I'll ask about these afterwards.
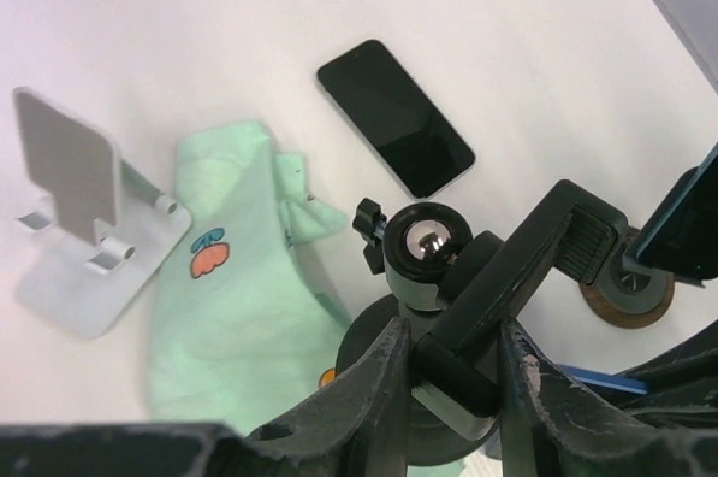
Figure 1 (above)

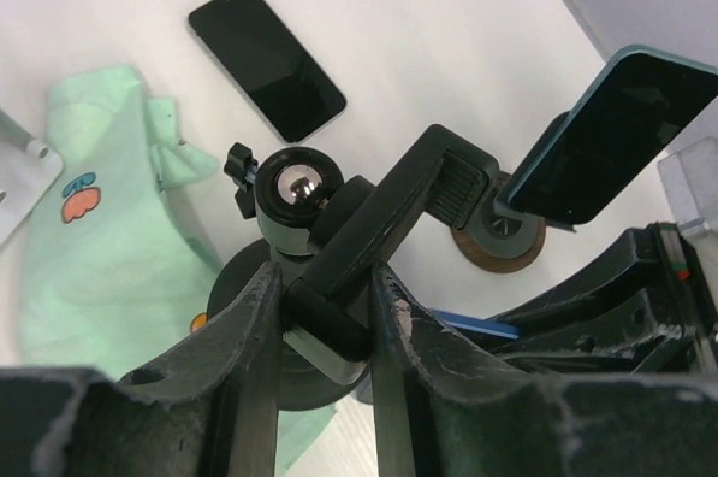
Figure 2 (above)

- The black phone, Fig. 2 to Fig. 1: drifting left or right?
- right
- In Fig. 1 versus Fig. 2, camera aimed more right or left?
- left
